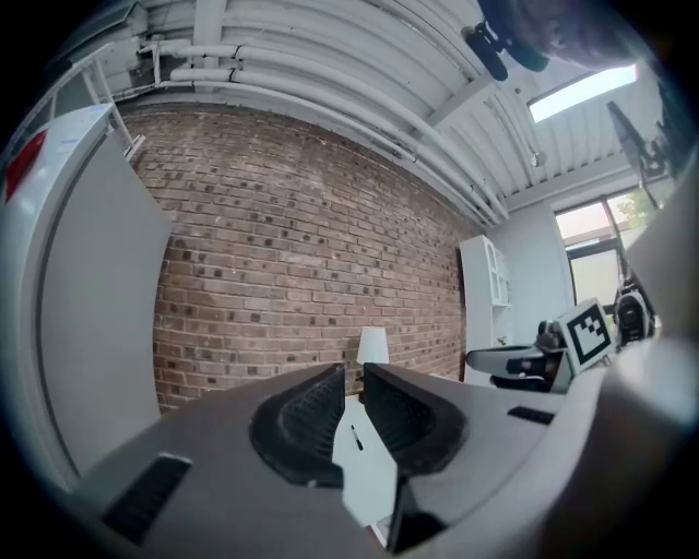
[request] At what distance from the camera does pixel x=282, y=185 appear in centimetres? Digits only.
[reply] 79.1
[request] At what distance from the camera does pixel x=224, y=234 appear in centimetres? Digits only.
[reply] 62.9
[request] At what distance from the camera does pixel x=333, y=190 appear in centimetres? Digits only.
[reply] 94.2
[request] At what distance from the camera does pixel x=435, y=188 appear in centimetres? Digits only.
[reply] 158.4
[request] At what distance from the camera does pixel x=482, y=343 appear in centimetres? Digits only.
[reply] 123.2
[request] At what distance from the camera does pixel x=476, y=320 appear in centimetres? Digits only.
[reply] 129.5
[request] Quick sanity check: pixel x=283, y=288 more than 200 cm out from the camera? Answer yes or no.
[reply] no
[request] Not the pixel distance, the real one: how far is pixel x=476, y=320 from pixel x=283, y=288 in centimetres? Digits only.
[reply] 162.4
